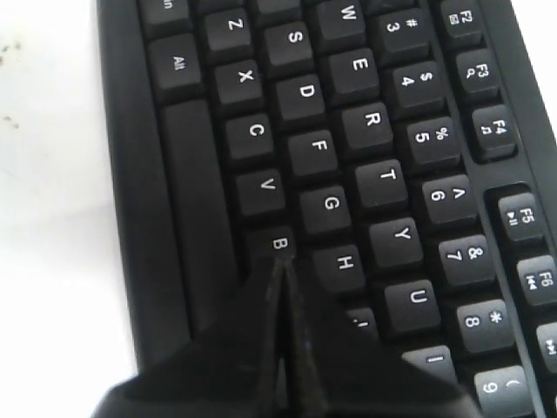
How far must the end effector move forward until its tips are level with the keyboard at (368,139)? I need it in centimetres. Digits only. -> 3.4
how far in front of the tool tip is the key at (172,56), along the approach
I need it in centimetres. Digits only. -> 5.3
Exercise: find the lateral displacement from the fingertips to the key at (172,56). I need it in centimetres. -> left: 3.7
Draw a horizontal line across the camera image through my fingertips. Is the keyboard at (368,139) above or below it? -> above
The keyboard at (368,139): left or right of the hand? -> right
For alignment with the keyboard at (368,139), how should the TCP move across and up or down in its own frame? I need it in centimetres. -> right: 2.8 / up: 4.1
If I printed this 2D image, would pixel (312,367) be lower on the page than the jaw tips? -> yes
